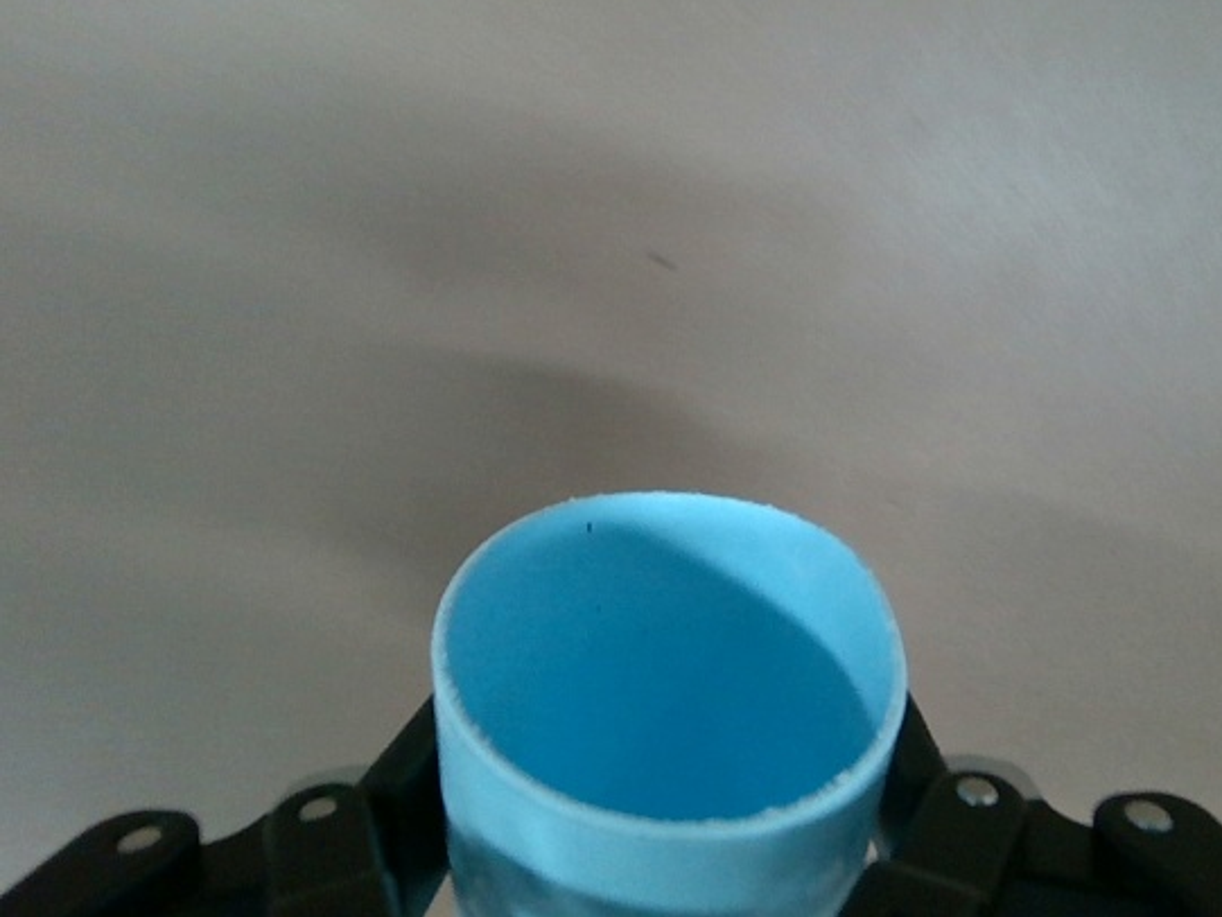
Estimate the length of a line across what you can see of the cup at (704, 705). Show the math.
Physical span ≈ 6.5 cm
Opposite edges: (437, 705), (904, 705)
Span in the image = 904 - 437 = 467 px
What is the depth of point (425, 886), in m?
0.125
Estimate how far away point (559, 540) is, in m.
0.150
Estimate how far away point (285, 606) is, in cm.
29.6
